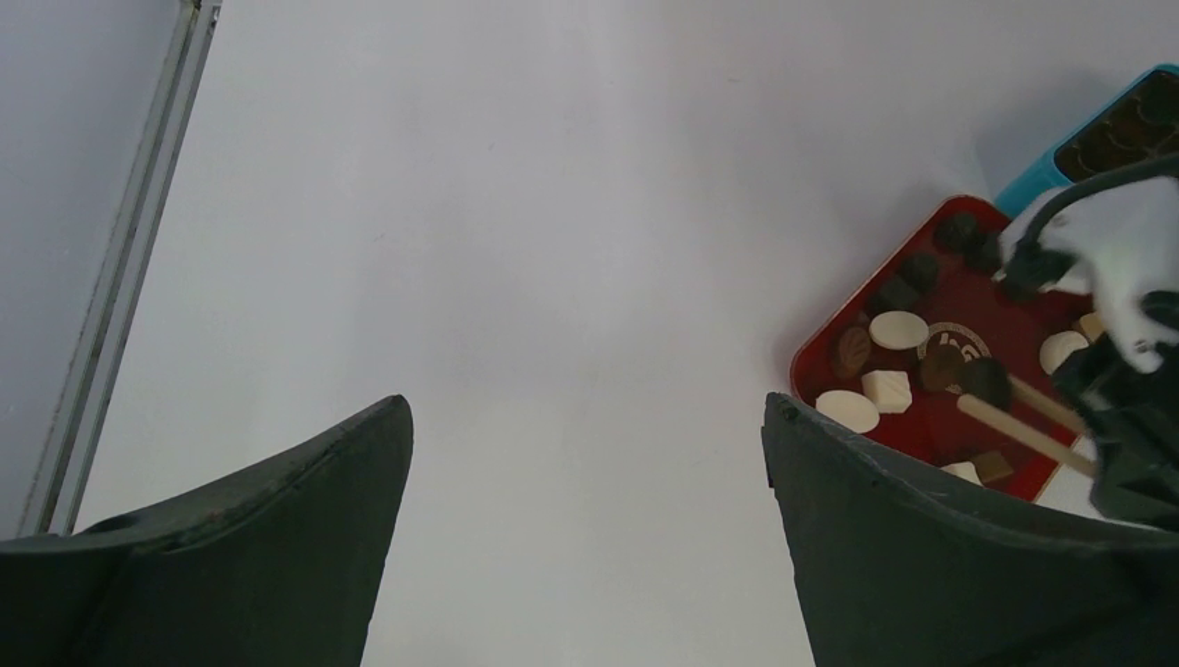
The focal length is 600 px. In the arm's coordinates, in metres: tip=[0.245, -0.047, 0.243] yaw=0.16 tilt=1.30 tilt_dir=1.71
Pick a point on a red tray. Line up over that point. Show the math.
Red tray: pixel (976, 318)
Going straight down, the gripper lands at: (568, 523)
Offset right in the picture ≈ 0.299 m
Offset up in the picture ≈ 0.144 m
Picture right, in the arm's axes = (cos(yaw), sin(yaw)) = (cos(0.16), sin(0.16)) = (0.987, 0.159)
Picture up, in the arm's axes = (-sin(yaw), cos(yaw)) = (-0.159, 0.987)
Move = offset right · picture right + offset up · picture up = 0.299 · (0.987, 0.159) + 0.144 · (-0.159, 0.987) = (0.272, 0.190) m
New position = tip + move = (0.245, -0.047) + (0.272, 0.190) = (0.517, 0.143) m
Length of the move = √(0.272² + 0.190²) = 0.332 m
Lined up before moving (within 0.02 m)? 0.332 ≥ 0.02, so no
